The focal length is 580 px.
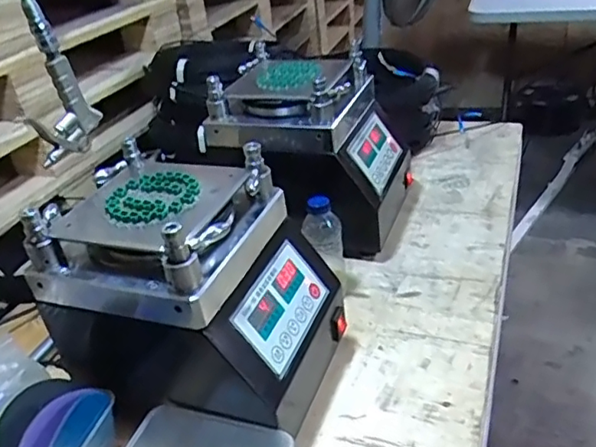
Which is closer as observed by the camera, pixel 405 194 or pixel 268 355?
pixel 268 355

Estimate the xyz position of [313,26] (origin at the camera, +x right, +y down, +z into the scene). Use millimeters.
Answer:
(61, -771, 2284)

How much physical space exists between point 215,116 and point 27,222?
1.234 feet

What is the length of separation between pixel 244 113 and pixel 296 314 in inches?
15.17

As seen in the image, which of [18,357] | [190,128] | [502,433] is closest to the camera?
[18,357]

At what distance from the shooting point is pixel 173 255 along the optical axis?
0.54 meters

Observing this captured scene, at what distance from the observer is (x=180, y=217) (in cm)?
60.2

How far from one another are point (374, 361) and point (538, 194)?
2.03 metres

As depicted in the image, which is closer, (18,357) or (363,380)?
(18,357)

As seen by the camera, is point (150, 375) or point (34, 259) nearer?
point (34, 259)

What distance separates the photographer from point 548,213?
2361 millimetres

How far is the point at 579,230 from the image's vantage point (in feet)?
7.20

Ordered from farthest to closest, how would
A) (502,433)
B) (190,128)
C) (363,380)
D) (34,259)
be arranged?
(502,433)
(190,128)
(363,380)
(34,259)

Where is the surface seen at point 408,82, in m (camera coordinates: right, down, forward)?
(0.234, -0.299, 1.236)

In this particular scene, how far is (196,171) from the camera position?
2.245ft

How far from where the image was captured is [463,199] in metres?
1.07

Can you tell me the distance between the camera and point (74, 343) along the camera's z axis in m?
0.70

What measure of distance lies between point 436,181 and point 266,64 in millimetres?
401

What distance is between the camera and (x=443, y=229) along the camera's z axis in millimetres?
1023

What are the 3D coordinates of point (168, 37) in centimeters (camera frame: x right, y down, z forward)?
(-32.4, -46.3, 145.7)

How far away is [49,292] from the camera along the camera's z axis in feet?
2.05

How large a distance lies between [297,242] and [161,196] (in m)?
0.17

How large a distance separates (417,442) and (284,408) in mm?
164
